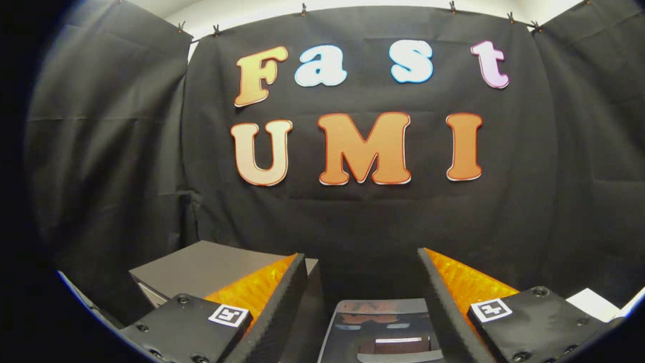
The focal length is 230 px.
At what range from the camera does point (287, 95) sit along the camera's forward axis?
963mm

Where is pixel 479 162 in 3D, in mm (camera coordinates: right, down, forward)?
(650, -77, 790)

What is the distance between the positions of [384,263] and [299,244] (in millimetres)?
387

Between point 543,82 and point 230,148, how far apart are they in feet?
5.47

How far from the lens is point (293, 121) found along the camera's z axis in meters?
0.96

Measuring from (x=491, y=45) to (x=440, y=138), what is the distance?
0.68 m

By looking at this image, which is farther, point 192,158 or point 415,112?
point 192,158

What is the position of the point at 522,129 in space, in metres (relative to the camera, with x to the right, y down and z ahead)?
(0.899, -0.247, 0.716)

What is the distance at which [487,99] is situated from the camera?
0.75m

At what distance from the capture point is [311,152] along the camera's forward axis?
0.95m

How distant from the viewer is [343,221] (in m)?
0.94

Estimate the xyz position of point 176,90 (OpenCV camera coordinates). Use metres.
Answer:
(-0.884, -0.552, 1.021)

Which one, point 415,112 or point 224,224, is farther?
point 224,224

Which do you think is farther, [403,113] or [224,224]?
[224,224]

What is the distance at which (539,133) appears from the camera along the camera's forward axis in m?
0.69

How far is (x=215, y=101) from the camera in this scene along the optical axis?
3.435ft

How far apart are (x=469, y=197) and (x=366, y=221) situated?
455 mm

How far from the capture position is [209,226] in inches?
44.18

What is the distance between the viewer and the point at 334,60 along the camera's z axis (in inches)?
35.95

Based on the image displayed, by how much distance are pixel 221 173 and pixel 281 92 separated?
540mm

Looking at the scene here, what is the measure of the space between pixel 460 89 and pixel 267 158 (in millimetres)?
922
